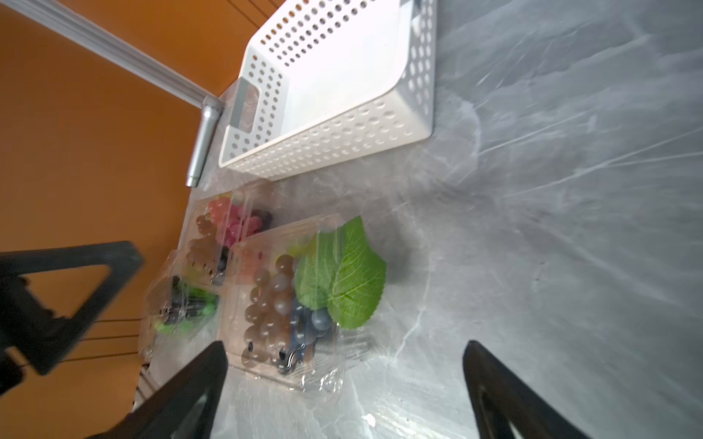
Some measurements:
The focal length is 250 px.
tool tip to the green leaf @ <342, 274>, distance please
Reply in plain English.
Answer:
From the end effector fingertips to the green leaf @ <342, 274> it is 0.099 m.
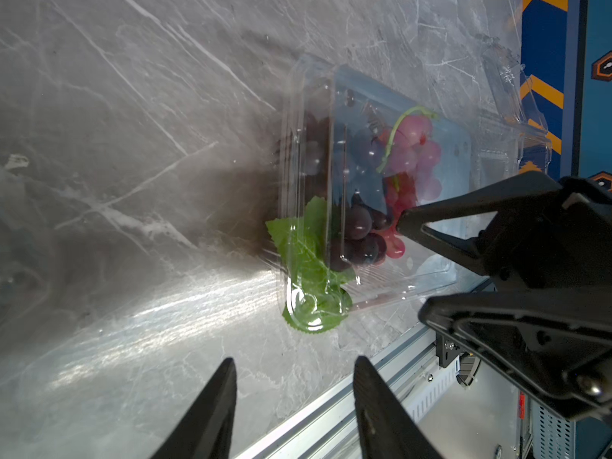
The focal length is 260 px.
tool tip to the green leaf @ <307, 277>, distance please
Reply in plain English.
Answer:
From the end effector fingertips to the green leaf @ <307, 277> it is 0.046 m.
